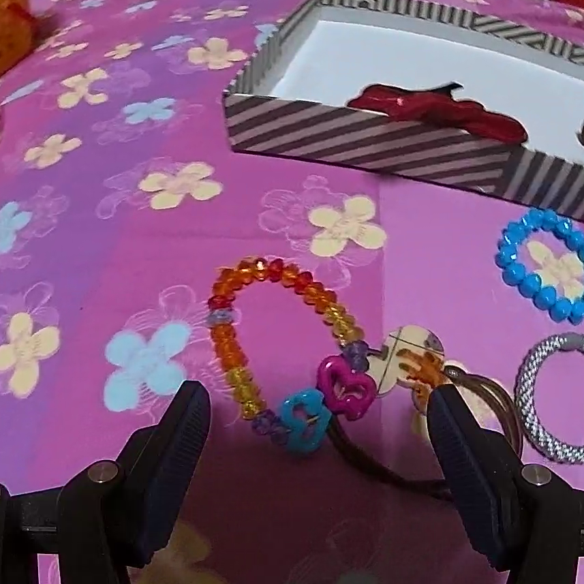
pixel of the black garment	no black garment in this image
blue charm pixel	<302, 420>
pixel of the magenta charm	<345, 388>
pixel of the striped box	<377, 146>
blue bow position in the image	not in view
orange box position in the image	orange box not visible
